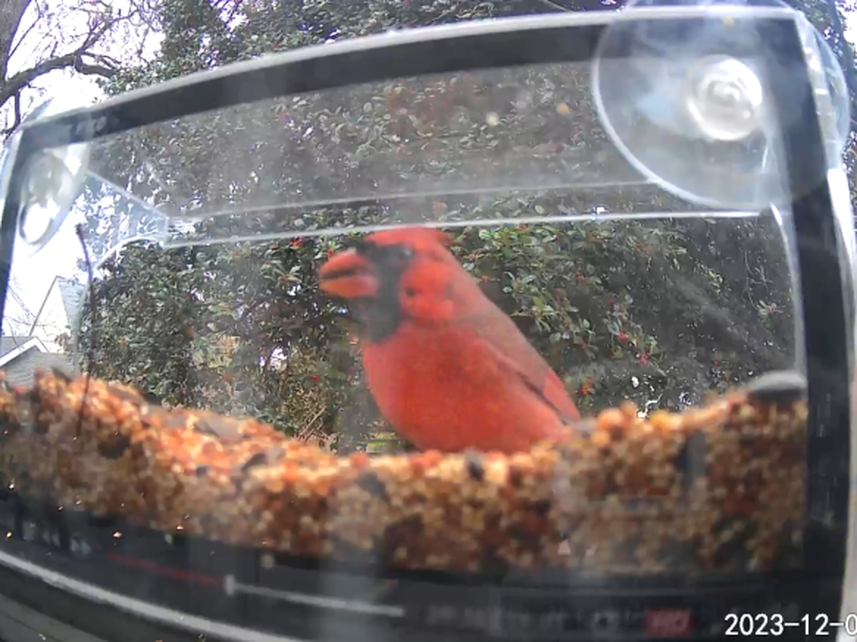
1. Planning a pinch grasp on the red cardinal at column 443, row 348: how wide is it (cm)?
I'd say 7.4 cm.
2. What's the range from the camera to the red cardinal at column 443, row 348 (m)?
The camera is 0.422 m from the red cardinal at column 443, row 348.
